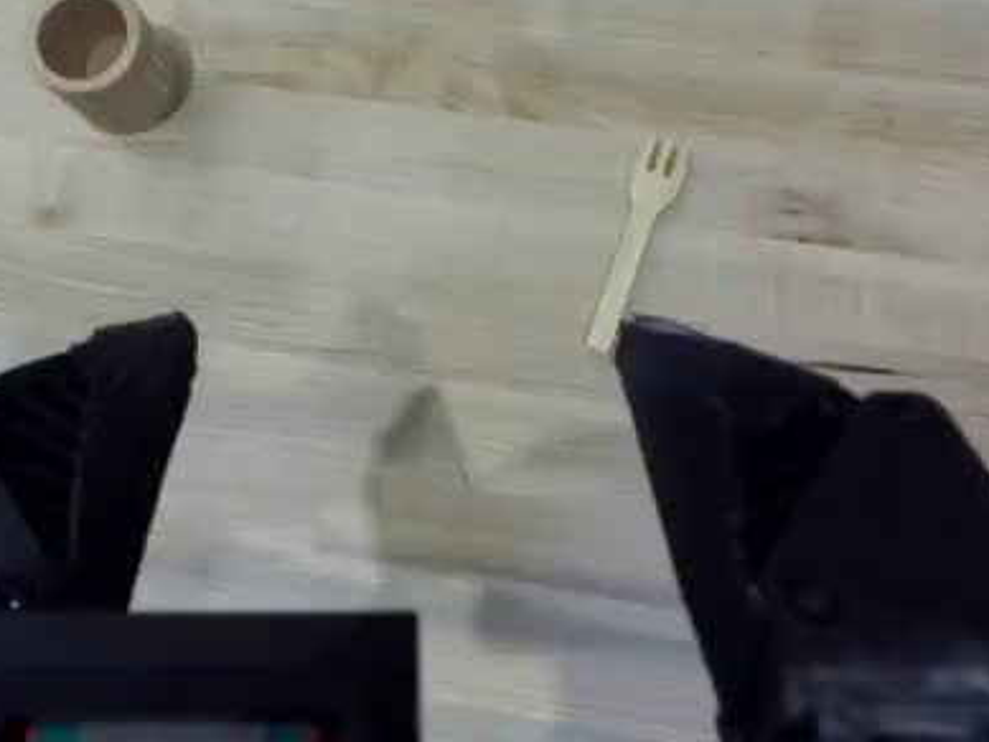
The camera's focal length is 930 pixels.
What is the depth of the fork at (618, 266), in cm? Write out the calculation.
True size ≈ 11.1 cm
Opposite edges: (588, 339), (673, 138)
Size in pixels = √((673 - 588)² + (339 - 138)²) = 218 px
Depth = focal length × true size / size in pixels = 930 × 11.1 / 218 = 47.4 cm
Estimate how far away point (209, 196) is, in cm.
48.1
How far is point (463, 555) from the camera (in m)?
0.44
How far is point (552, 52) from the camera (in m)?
0.48
